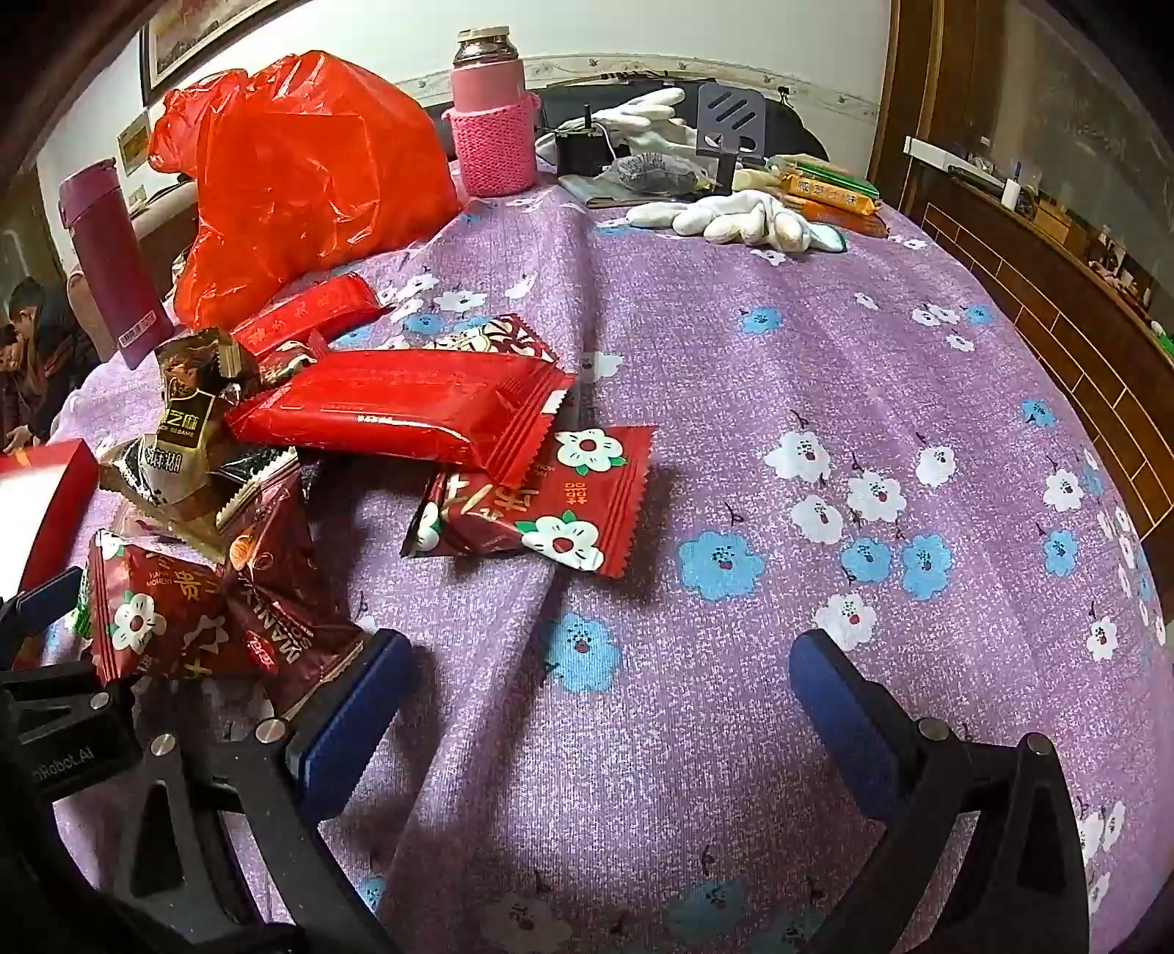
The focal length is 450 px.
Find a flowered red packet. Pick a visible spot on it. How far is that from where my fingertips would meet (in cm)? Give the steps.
Where the fingertips would meet: pixel (602, 629), depth: about 12.9 cm
Flowered red packet: pixel (544, 505), depth: about 11.4 cm
Ahead = object depth - fingertip depth = 11.4 - 12.9 = -1.5 cm
Right of the fingertips: about -1.5 cm
Down from the fingertips: about -3.6 cm
Straight-line distance = sqrt(ahead^2 + right^2 + down^2) = sqrt((-1.5)^2 + (-1.5)^2 + (-3.6)^2) = 4.2 cm
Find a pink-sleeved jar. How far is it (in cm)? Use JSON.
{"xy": [491, 125], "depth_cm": 28.7}
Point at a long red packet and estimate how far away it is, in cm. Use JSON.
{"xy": [410, 410], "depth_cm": 11.5}
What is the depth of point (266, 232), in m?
0.213
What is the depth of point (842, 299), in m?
0.218
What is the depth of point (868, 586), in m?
0.121
